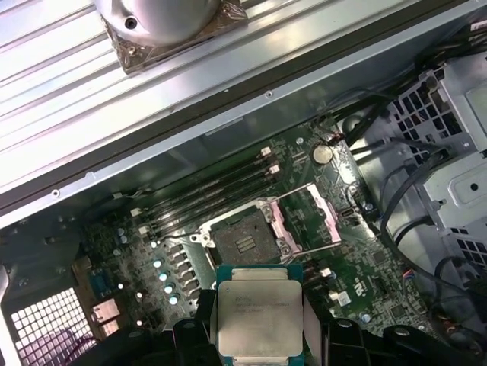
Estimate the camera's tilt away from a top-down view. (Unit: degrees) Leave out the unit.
6

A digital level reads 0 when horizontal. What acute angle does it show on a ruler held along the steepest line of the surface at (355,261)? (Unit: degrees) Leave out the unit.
2

